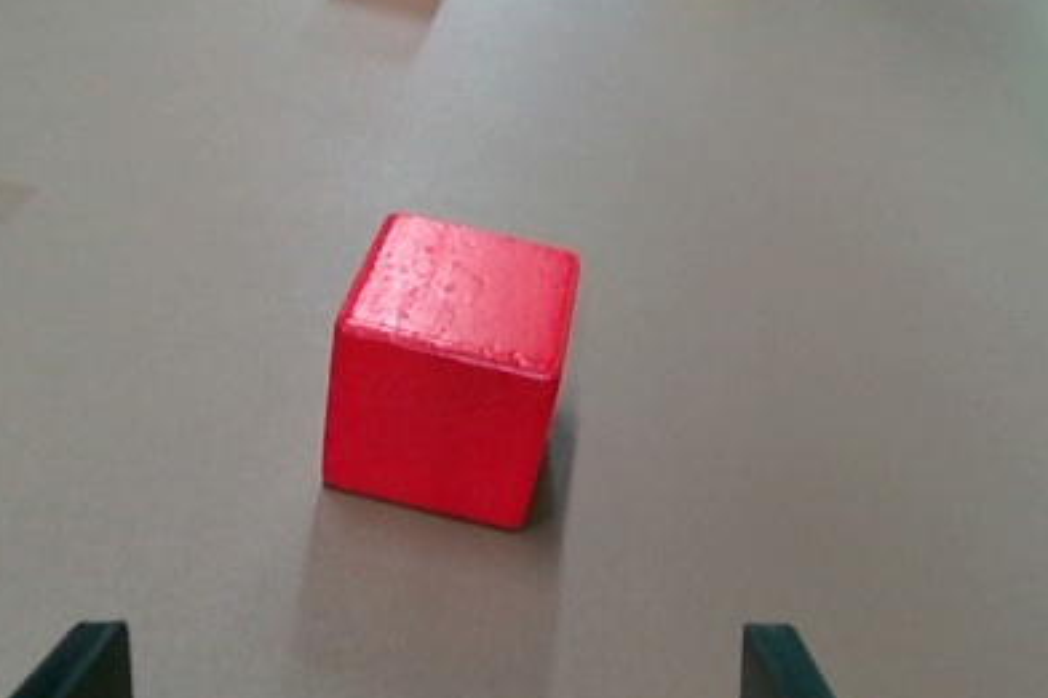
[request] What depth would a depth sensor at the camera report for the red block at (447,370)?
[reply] around 22.2 cm
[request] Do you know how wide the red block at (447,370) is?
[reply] around 4.9 cm
